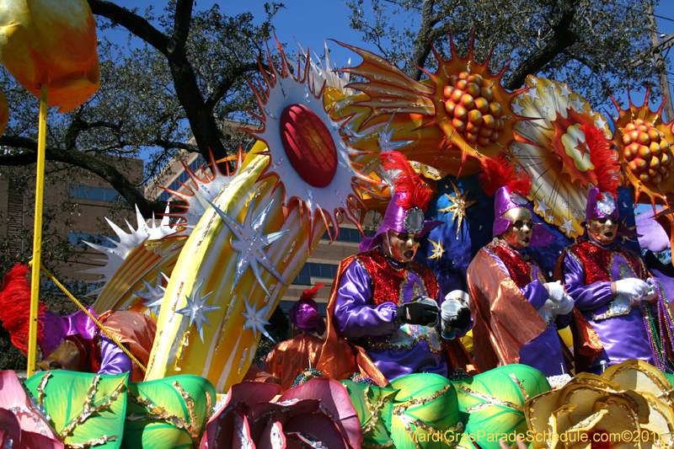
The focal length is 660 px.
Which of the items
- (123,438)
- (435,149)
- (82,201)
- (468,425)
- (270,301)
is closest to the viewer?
(123,438)

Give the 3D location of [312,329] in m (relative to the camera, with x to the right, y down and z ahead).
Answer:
(-0.19, 0.79, 4.93)

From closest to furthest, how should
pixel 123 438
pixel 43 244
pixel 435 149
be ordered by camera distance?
1. pixel 123 438
2. pixel 435 149
3. pixel 43 244

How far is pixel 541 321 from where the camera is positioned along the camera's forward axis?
3961 millimetres

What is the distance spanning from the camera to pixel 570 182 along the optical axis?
219 inches

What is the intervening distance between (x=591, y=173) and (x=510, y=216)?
1582mm

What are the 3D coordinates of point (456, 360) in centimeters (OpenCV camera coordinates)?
(75, 86, 414)

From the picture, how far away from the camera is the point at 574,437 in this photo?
298 cm

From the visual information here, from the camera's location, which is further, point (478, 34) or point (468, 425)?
point (478, 34)

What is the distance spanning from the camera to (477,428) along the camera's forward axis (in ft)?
10.0

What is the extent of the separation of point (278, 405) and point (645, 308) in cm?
340

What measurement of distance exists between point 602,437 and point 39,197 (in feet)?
8.84

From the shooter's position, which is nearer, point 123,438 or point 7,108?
point 123,438

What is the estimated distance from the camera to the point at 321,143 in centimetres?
399

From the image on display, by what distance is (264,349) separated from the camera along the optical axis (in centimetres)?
940

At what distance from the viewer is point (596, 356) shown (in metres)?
4.51

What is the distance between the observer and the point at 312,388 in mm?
2461

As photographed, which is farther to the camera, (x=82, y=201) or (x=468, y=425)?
(x=82, y=201)

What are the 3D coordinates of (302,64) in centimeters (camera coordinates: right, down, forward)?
(-23, -104, 425)

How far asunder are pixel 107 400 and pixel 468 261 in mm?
3367

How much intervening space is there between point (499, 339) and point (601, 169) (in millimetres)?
1973

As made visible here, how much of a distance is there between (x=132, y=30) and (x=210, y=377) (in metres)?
4.81

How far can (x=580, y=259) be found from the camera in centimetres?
482
